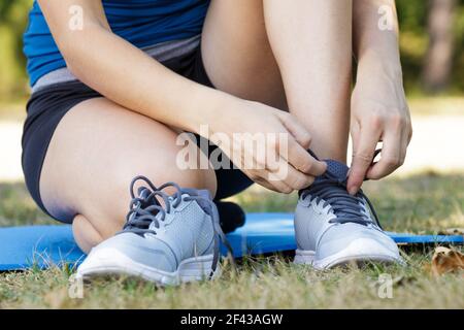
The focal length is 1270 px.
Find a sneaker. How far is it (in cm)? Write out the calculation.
Position in the image: (162, 238)
Endpoints: (77, 268), (218, 219)
Size in pixels = sqrt((218 - 77)^2 + (268 - 219)^2) = 149 px
True size ≈ 18.5 cm
Depth = focal length * true size / size in pixels = 1270 * 18.5 / 149 = 157.7 cm
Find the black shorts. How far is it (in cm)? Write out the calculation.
Position in the image: (77, 93)
Endpoints: (24, 126), (240, 171)
Size in pixels = sqrt((240 - 24)^2 + (171 - 126)^2) = 221 px
True size ≈ 32.8 cm
Depth = focal length * true size / size in pixels = 1270 * 32.8 / 221 = 188.5 cm
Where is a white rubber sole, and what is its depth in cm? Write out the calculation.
Position in the image: (144, 271)
Endpoints: (80, 265), (220, 272)
Size in pixels = sqrt((220 - 80)^2 + (272 - 265)^2) = 140 px
True size ≈ 16.4 cm
Depth = focal length * true size / size in pixels = 1270 * 16.4 / 140 = 148.8 cm
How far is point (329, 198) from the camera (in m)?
1.671
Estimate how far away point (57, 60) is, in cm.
190.7
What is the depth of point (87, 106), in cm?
178.4
